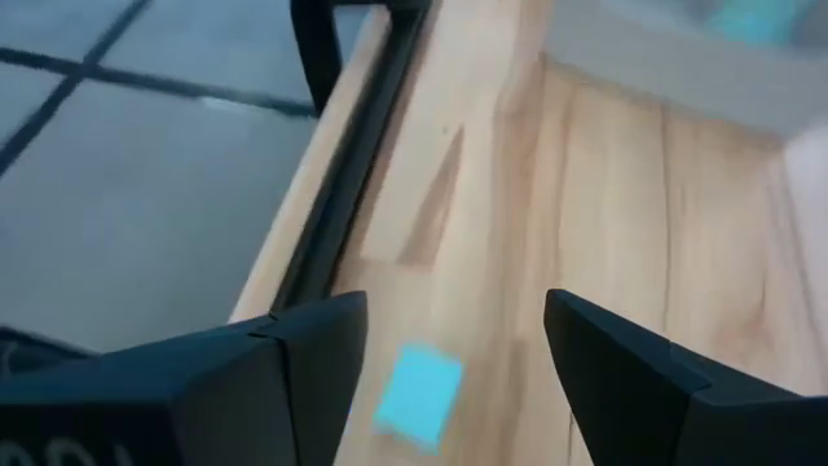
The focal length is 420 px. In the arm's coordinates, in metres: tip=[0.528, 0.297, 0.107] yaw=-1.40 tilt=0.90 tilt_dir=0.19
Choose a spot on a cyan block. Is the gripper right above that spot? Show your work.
Cyan block: at (412, 413)
Where the gripper would land: (446, 390)
Error right in the picture ≈ -0.016 m
Error up in the picture ≈ -0.010 m
Picture right, in the arm's axes = (cos(yaw), sin(yaw)) = (cos(-1.40), sin(-1.40)) = (0.170, -0.985)
Picture up, in the arm's axes = (-sin(yaw), cos(yaw)) = (0.985, 0.170)
Move = error right · picture right + error up · picture up = -0.016 · (0.170, -0.985) + (-0.010) · (0.985, 0.170) = (-0.013, 0.014) m
New position = tip + move = (0.528, 0.297) + (-0.013, 0.014) = (0.515, 0.311) m
Distance to move = √((-0.013)² + 0.014²) = 0.019 m
Lined up (within 0.02 m)? 0.019 < 0.02, so yes
